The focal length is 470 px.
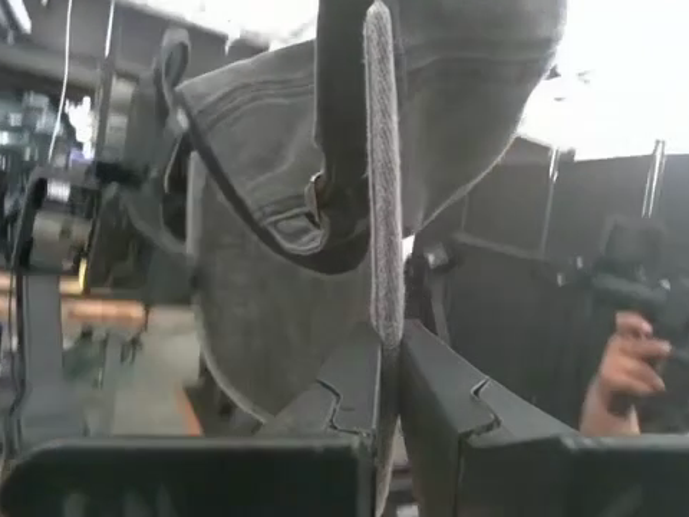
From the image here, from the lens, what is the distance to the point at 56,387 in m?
0.55

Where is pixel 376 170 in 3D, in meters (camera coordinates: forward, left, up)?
(0.092, -0.006, 0.017)

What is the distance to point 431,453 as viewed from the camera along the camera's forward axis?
7.3 cm

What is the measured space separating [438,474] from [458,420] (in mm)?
13

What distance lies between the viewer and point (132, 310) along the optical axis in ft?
5.66

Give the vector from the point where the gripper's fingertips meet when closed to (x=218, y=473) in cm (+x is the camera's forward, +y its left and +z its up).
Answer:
(-7.3, 2.0, 0.3)

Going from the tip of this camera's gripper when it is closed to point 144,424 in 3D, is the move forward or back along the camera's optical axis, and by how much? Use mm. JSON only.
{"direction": "forward", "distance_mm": 2346}

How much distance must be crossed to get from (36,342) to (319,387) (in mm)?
586

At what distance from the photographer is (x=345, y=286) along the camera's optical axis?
143 millimetres

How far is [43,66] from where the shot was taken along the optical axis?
3.73m

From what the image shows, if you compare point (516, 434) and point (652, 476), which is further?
point (516, 434)

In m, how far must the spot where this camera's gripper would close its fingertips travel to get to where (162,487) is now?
0.08

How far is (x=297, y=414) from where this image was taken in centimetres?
6.4

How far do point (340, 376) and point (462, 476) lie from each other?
0.079 ft

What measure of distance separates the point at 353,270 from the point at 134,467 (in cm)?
10.8

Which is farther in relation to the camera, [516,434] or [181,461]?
[516,434]

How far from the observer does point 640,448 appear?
3.5cm

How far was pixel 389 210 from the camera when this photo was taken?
9.3 cm

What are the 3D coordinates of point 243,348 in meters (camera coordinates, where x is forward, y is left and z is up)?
(0.151, 0.033, -0.029)

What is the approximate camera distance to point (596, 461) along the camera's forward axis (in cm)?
3.6

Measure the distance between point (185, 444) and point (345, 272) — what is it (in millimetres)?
108

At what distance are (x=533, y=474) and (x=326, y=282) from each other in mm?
105

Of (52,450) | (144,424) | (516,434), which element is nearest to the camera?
(52,450)

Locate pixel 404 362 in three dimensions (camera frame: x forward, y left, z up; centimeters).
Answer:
(8.8, -1.1, -2.0)

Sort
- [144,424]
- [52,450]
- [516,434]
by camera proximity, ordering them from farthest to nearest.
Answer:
[144,424], [516,434], [52,450]

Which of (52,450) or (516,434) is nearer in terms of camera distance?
(52,450)
